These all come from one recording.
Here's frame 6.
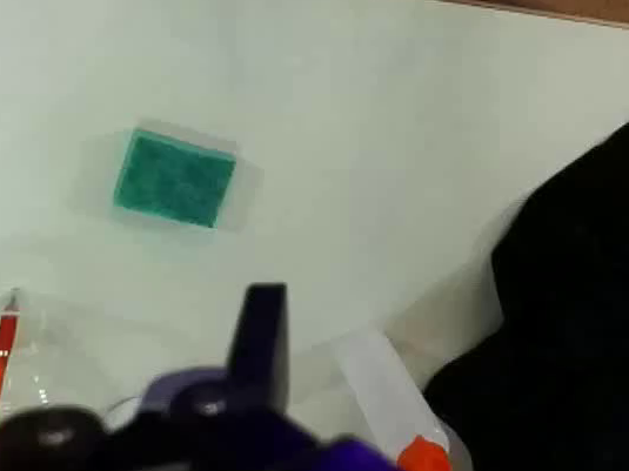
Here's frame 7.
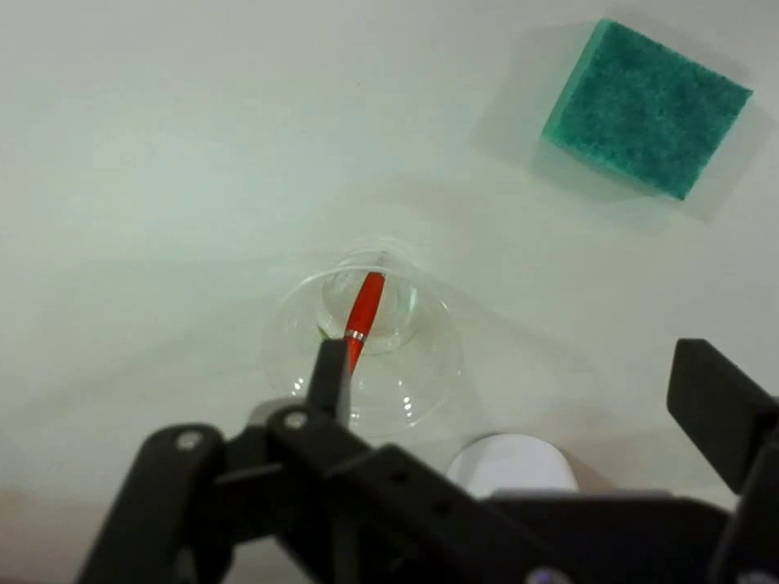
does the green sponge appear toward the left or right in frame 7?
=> Right.
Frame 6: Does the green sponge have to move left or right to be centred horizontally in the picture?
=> Right.
